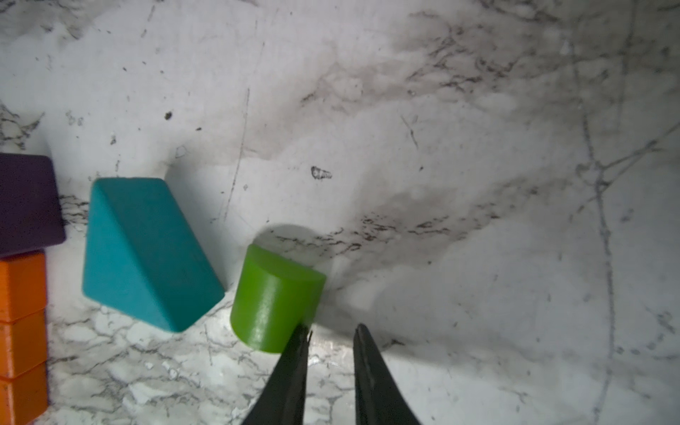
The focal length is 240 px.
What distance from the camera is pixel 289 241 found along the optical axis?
0.102 meters

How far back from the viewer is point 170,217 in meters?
0.101

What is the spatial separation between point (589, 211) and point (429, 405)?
0.092 meters

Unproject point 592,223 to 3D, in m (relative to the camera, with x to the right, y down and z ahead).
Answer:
(0.092, 0.005, 0.084)

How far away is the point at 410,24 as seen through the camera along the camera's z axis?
8.7 centimetres

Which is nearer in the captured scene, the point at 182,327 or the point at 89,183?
the point at 182,327

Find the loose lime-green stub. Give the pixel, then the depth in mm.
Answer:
(273, 298), 87 mm

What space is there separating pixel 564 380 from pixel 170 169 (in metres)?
0.180

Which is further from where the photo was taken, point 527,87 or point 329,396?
point 329,396

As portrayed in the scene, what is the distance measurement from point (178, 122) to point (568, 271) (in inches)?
6.51

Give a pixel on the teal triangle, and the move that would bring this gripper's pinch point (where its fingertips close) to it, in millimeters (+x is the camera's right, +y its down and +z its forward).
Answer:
(143, 250), offset (-69, -37, -10)

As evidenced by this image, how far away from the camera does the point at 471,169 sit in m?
0.089

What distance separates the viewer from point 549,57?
8.1 cm

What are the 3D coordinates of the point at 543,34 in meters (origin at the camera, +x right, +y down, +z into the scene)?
(0.072, -0.055, 0.081)

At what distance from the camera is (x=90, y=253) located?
83 millimetres

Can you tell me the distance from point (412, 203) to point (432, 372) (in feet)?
0.215

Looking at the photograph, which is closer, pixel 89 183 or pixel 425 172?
pixel 425 172

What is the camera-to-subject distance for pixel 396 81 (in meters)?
0.090

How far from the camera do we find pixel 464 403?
0.097m
